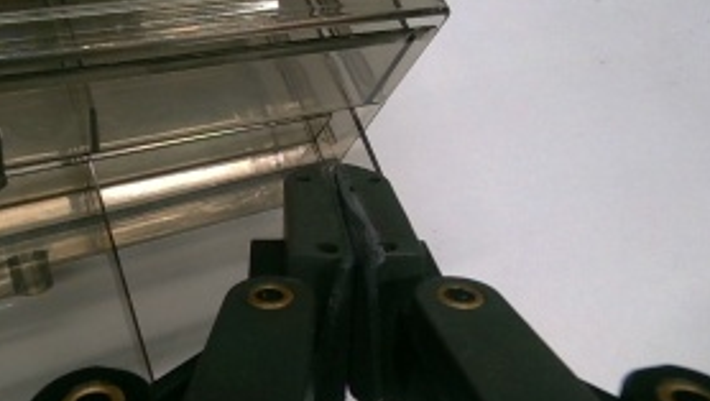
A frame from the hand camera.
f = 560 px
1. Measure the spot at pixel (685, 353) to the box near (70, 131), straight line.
~26.1 cm.
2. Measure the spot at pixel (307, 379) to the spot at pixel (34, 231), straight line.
~11.8 cm.
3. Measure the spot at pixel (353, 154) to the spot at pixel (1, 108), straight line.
~15.0 cm.
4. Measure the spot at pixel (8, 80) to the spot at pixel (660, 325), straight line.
~26.4 cm.
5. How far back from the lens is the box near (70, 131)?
~10.8 cm.
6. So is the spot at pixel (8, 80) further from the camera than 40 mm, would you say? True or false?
True.
